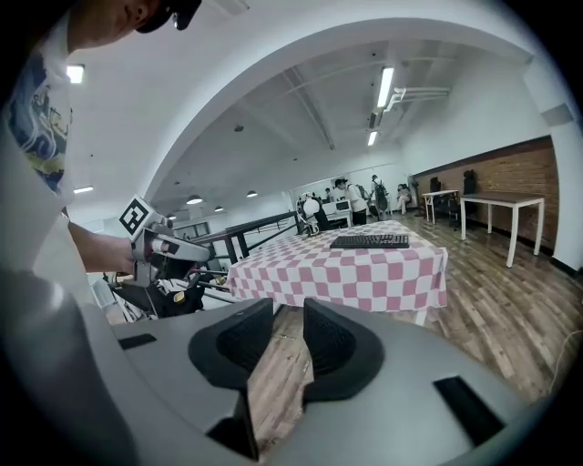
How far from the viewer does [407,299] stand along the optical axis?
502mm

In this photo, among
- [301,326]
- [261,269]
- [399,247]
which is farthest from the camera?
[301,326]

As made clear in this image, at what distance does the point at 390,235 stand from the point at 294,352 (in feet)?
3.690

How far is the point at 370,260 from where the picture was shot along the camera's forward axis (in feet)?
1.825

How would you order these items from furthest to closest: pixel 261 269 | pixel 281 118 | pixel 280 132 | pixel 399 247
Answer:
pixel 280 132 → pixel 281 118 → pixel 261 269 → pixel 399 247

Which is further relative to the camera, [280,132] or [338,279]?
[280,132]

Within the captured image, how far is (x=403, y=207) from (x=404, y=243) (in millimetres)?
5775

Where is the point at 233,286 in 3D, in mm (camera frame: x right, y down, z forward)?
(-450, 443, 1036)

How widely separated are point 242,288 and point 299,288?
1.605ft

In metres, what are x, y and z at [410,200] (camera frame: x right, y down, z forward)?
(5.176, -1.333, 4.710)

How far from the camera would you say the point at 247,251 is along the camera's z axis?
135.2 centimetres

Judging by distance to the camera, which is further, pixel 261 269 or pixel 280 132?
pixel 280 132

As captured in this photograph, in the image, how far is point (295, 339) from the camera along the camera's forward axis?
1040 mm

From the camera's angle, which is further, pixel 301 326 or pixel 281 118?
pixel 281 118

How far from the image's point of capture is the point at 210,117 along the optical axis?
3.501 feet

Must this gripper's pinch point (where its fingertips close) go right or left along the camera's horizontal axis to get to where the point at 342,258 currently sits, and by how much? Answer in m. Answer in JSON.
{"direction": "right", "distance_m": 0.275}

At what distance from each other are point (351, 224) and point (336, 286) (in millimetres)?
2504

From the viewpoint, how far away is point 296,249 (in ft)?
3.376

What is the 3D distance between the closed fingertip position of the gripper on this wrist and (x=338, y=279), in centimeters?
61.1

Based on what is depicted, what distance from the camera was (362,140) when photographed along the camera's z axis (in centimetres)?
519.8

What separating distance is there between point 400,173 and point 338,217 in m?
5.163

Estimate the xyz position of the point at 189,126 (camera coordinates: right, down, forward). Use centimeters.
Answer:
(-105.6, -111.9, 105.0)

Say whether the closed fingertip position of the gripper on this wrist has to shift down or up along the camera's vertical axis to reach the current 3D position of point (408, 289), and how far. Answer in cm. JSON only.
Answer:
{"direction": "down", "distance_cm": 21.6}

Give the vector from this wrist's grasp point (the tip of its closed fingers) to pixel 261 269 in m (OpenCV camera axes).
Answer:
(-0.164, 0.187, 0.736)

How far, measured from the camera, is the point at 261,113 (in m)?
2.788

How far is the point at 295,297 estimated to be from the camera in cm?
78.6

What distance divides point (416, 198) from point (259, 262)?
22.513 feet
